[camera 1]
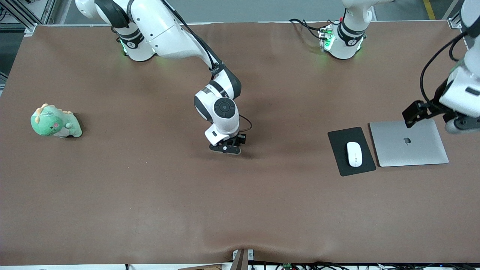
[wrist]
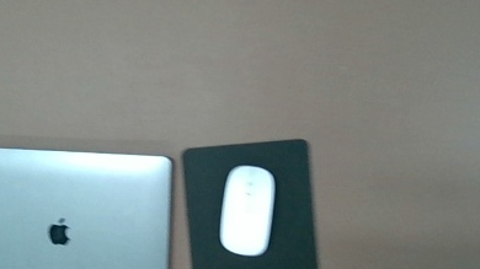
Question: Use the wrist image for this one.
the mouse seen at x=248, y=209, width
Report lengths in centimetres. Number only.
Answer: 6.4

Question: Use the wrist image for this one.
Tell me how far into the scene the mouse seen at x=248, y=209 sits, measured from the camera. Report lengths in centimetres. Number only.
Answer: 59.0

